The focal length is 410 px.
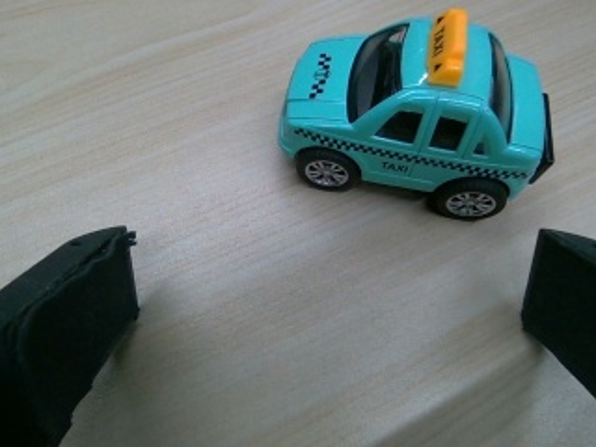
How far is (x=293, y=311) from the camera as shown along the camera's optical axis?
0.328 feet

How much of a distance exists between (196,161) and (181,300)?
0.136 ft

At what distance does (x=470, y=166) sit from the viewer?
9.6cm

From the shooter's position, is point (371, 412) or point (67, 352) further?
point (371, 412)

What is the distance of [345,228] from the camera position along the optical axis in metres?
0.11

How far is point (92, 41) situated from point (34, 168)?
53mm

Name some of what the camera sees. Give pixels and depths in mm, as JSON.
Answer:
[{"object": "toy taxi", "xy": [414, 116], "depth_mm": 90}]

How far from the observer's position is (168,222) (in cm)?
11.0

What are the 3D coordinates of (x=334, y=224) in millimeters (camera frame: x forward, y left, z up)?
(110, -10, 0)

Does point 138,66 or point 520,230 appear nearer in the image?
point 520,230

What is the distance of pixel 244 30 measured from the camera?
142mm

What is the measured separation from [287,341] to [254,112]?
7.0cm

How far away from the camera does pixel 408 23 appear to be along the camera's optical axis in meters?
0.10

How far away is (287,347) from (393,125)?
0.06 m

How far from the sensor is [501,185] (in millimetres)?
99

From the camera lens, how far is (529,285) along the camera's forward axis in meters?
0.09

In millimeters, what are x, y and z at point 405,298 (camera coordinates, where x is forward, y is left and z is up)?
(102, -27, -19)

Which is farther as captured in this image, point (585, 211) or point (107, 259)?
point (585, 211)
